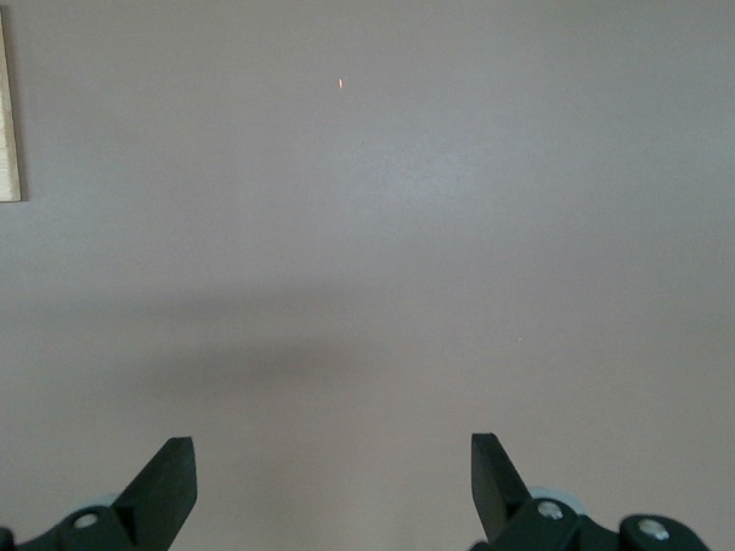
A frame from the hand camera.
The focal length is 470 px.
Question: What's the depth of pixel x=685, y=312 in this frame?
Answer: Close to 63.7 cm.

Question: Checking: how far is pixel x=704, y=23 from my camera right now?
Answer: Roughly 60.4 cm from the viewpoint.

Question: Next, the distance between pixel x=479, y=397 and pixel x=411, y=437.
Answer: Roughly 10.7 cm in a straight line.

